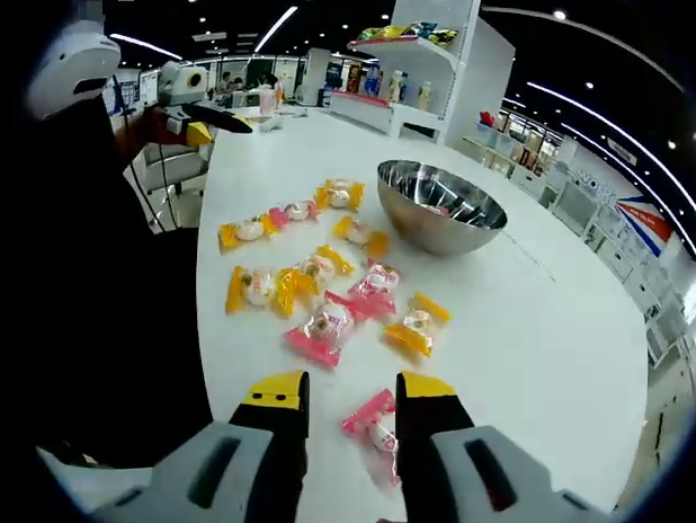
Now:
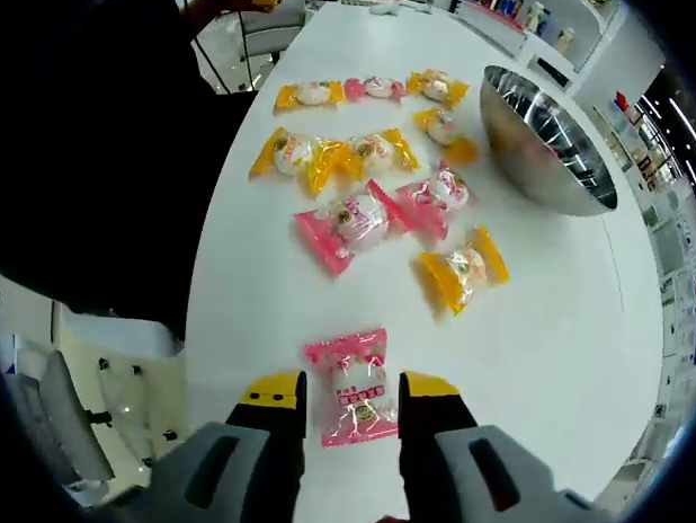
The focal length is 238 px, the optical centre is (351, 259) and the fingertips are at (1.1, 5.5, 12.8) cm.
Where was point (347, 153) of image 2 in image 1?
[299, 276]
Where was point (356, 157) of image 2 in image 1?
[307, 277]
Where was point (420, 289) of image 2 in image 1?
[395, 352]
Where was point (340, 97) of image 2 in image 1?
[272, 228]
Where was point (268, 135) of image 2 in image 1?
[229, 275]
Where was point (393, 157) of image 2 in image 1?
[334, 268]
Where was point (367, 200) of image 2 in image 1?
[331, 306]
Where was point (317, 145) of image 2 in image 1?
[274, 276]
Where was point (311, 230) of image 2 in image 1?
[301, 343]
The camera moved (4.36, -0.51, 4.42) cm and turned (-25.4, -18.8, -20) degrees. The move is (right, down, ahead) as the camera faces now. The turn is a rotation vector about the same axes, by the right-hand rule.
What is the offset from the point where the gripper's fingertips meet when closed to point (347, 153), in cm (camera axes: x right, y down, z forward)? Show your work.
In image 1: (299, 276)
Lens distortion: small
Corrected for the turn = (299, 276) rotated by (25.4, 18.8, 20) degrees = (394, 162)
Shift in x = 394 − 347 = 47 px
Pixels from centre = 394 − 351 = 43 px
Depth = (focal length × move right − pixels from centre × move ahead) / shift = (238 × 4.36 − 43 × 4.42) / 47 = (1037.68 − 190.06) / 47 = 847.62 / 47 = 18.0 cm
Right of the camera ≈ -0.3 cm
Down from the camera ≈ -8.6 cm
Offset = (right, down, depth) − fingertips = (-0.3, -8.6, 18.0) − (1.1, 5.5, 12.8) = (-1.4, -14.1, 5.2) cm
Between the fingers? no
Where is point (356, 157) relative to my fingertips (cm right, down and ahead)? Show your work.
In image 1: (307, 277)
Lens distortion: small
Corrected for the turn = (307, 277) rotated by (25.4, 18.8, 20) degrees = (401, 165)
Shift in x = 401 − 356 = 45 px
Pixels from centre = 401 − 351 = 50 px
Depth = (focal length × move right − pixels from centre × move ahead) / shift = (238 × 4.36 − 50 × 4.42) / 45 = (1037.68 − 221) / 45 = 816.68 / 45 = 18.1 cm
Right of the camera ≈ 0.4 cm
Down from the camera ≈ -8.3 cm
Offset = (right, down, depth) − fingertips = (0.4, -8.3, 18.1) − (1.1, 5.5, 12.8) = (-0.7, -13.8, 5.3) cm
Between the fingers? no
